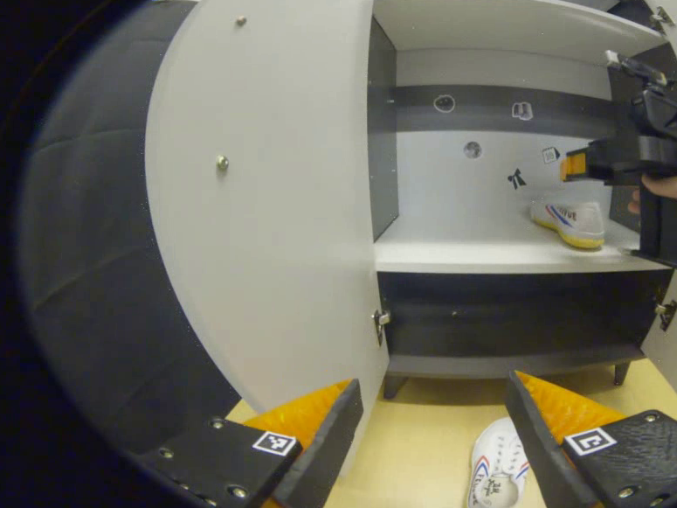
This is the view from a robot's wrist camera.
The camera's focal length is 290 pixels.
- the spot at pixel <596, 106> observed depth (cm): 30.6
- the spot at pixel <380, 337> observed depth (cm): 40.0
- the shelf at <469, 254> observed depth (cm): 34.2
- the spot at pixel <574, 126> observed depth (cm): 35.3
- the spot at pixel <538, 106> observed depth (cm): 37.5
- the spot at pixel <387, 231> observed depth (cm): 49.2
